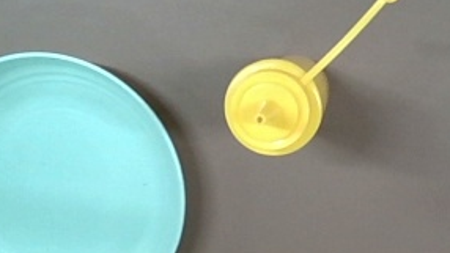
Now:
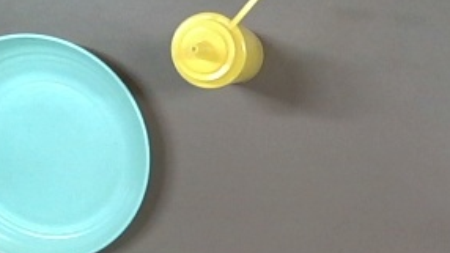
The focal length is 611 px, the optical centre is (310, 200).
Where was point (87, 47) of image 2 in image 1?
[116, 71]
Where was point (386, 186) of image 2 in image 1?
out of view
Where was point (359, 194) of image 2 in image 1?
out of view
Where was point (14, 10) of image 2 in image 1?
[33, 19]
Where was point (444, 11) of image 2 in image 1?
out of view
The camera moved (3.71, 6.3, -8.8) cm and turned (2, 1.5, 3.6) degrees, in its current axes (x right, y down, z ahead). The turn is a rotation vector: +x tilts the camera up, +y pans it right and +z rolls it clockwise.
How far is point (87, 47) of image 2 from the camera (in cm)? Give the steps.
Match in image 1: (116, 71)
Lens distortion: small
Corrected for the turn = (116, 71) rotated by (-2, -1.5, -3.6) degrees = (92, 105)
Shift in y = 105 − 47 = 58 px
Pixels from centre = 105 − 200 = -95 px
Depth = (focal length × move down − pixels from centre × move ahead) ÷ shift = (611 × 6.3 − (-95) × (-8.8)) ÷ 58 = (3849.3 − 836) ÷ 58 = 3013.3 ÷ 58 = 52.0 cm
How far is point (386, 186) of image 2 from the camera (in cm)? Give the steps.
Match in image 1: out of view, so can't triangulate
Estimated depth ≈ 53.6 cm
